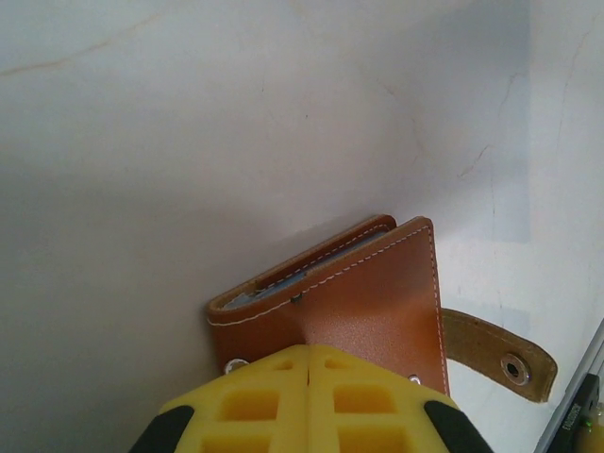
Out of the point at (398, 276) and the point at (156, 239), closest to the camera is the point at (156, 239).
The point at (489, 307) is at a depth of 20 cm.
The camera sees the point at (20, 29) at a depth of 6 cm.
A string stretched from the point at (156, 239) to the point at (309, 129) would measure 5 cm.
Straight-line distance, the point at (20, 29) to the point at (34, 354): 5 cm.
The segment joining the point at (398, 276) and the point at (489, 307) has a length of 12 cm.
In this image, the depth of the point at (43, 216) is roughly 6 cm.
